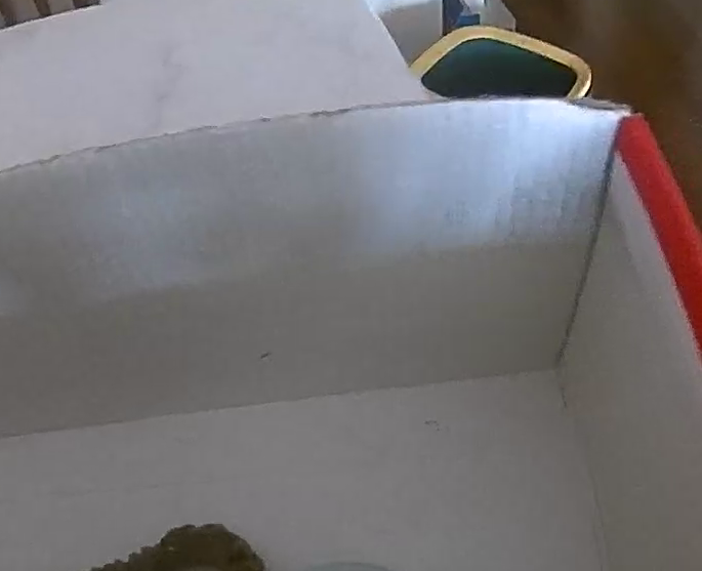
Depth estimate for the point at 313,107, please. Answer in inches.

Around 13.5 inches.

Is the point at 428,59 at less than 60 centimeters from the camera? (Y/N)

N

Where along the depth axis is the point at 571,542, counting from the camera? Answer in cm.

Around 21.4 centimeters.

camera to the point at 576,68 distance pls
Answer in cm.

Approximately 107.5 centimeters.

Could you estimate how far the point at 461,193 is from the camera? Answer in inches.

The camera is 7.3 inches from the point at 461,193.

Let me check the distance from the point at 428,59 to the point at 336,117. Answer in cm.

Close to 109.2 centimeters.

